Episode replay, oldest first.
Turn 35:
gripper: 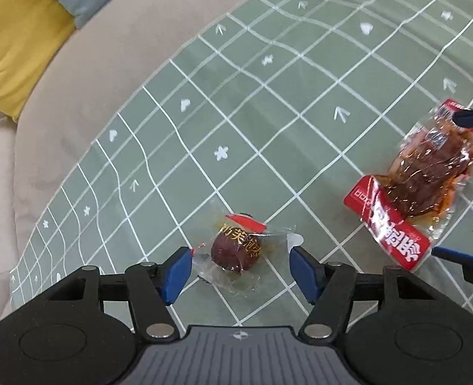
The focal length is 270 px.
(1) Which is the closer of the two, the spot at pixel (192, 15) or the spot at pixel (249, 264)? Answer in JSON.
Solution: {"estimate": "spot at pixel (249, 264)"}
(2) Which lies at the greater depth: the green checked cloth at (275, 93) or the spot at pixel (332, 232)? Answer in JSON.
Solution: {"estimate": "green checked cloth at (275, 93)"}
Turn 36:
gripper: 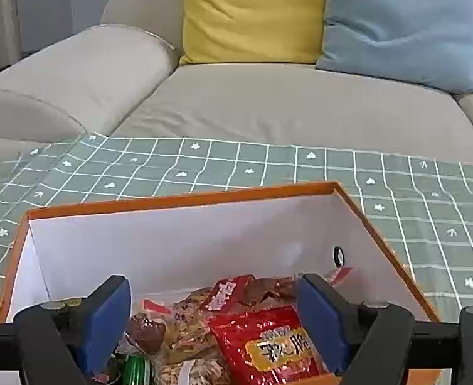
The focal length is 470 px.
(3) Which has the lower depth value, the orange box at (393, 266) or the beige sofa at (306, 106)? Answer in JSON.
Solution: {"estimate": "orange box"}
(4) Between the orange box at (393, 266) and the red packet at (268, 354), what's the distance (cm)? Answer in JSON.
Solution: {"estimate_cm": 11.7}
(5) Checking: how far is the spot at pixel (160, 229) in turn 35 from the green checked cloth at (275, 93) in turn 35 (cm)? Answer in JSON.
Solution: {"estimate_cm": 16.5}
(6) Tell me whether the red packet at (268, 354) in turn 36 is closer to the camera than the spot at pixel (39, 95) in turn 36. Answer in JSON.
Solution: {"estimate": true}
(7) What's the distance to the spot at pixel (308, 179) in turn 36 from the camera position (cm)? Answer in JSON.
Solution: {"estimate_cm": 69.1}
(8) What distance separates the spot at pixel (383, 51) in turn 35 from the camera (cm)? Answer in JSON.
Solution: {"estimate_cm": 19.3}
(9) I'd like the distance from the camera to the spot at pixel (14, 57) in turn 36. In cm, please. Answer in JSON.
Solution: {"estimate_cm": 274.5}
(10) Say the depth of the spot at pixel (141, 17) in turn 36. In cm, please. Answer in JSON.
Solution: {"estimate_cm": 130.2}
